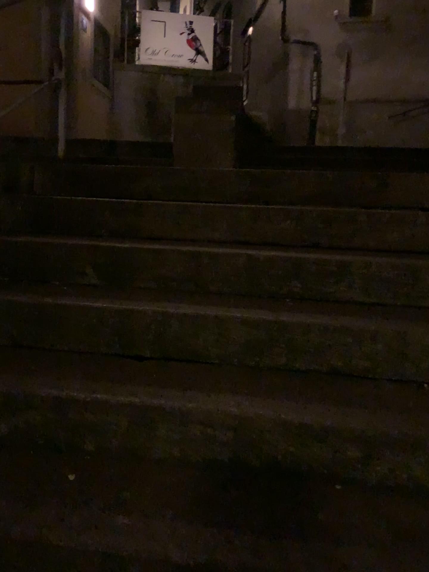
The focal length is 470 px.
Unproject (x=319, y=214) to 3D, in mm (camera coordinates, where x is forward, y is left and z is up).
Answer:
(2086, -466, 287)

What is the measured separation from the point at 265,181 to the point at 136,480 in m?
1.61

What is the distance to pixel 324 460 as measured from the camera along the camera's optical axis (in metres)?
1.15

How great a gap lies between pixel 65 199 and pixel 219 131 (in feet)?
6.07

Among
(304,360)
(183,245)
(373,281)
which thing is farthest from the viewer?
(183,245)

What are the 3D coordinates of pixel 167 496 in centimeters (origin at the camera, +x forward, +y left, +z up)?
(109, 11, -50)

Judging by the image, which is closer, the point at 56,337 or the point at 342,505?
the point at 342,505

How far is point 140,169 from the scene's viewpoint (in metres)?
2.54

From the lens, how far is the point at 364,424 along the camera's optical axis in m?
1.17

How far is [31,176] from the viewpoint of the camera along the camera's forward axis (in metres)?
2.54

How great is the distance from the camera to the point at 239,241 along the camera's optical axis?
1.97 m

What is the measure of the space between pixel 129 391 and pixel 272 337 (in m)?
0.47

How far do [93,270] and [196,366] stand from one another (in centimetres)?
64

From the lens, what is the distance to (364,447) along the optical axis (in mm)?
1148

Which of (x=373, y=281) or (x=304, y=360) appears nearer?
(x=304, y=360)

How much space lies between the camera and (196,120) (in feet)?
12.5

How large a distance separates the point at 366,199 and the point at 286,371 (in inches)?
42.4

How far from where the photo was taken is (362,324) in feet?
4.81

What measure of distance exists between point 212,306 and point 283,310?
9.3 inches

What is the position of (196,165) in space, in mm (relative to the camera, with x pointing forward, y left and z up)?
(3826, 137, 922)

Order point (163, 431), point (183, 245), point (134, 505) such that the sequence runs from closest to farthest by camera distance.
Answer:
point (134, 505) → point (163, 431) → point (183, 245)

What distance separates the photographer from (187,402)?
48.1 inches

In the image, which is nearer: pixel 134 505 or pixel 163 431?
pixel 134 505
